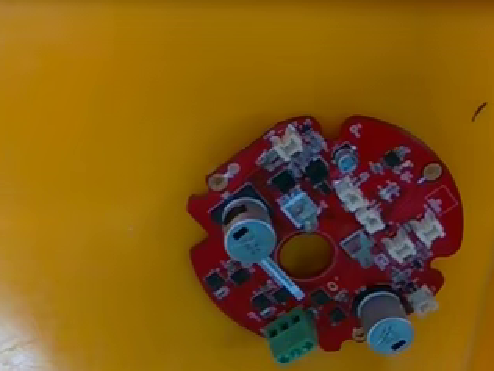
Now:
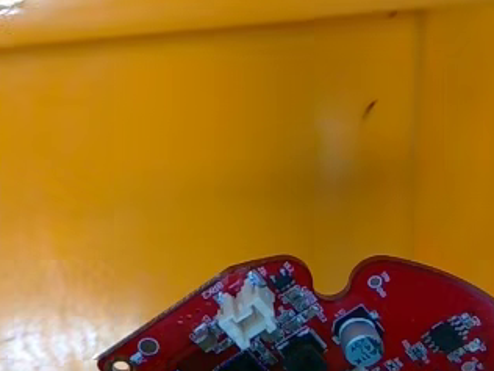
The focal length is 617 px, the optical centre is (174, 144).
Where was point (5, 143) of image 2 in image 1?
[65, 104]
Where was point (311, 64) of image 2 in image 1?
[429, 50]
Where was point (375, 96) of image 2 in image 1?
[488, 98]
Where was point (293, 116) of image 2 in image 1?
[398, 107]
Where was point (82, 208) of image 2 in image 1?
[143, 192]
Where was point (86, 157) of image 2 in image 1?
[159, 131]
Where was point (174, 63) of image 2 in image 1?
[279, 30]
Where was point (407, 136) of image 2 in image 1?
out of view
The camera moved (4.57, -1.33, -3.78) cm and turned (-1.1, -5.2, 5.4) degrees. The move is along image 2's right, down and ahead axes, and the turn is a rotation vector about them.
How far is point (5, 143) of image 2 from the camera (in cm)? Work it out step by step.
In image 1: (65, 104)
Lens distortion: small
Without the rotation = (65, 104) rotated by (1.1, 5.2, -5.4) degrees = (118, 100)
Disparity in x = 118 - 5 = 113 px
Pixels from centre = 118 - 174 = -56 px
Depth = (focal length * move right - pixels from centre * move ahead) / disparity = (617 * 4.57 - (-56) * (-3.78)) / 113 = (2819.69 - 211.68) / 113 = 2608.01 / 113 = 23.1 cm
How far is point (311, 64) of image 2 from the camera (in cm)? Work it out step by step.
In image 1: (429, 50)
Lens distortion: small
Without the rotation = (429, 50) rotated by (1.1, 5.2, -5.4) degrees = (487, 6)
Disparity in x = 487 - 311 = 176 px
Pixels from centre = 487 - 174 = 313 px
Depth = (focal length * move right - pixels from centre * move ahead) / disparity = (617 * 4.57 - 313 * (-3.78)) / 176 = (2819.69 - (-1183.14)) / 176 = 4002.83 / 176 = 22.7 cm
